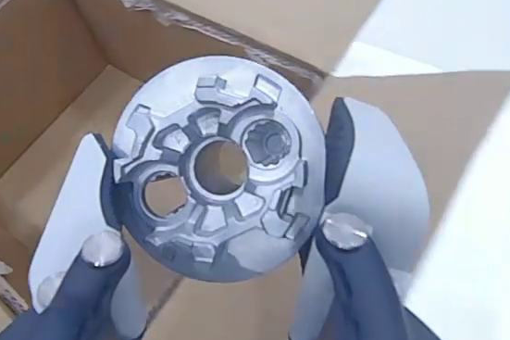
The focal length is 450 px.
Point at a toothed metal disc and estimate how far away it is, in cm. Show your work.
Position in the image: (218, 124)
Endpoints: (218, 56), (218, 281)
Size in the image = 281 - 56 = 225 px
Actual size: about 6.0 cm
Depth = focal length * actual size / size in the image = 450 * 6.0 / 225 = 12.0 cm
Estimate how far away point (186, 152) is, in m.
0.111
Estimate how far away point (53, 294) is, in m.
0.081
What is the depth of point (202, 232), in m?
0.111
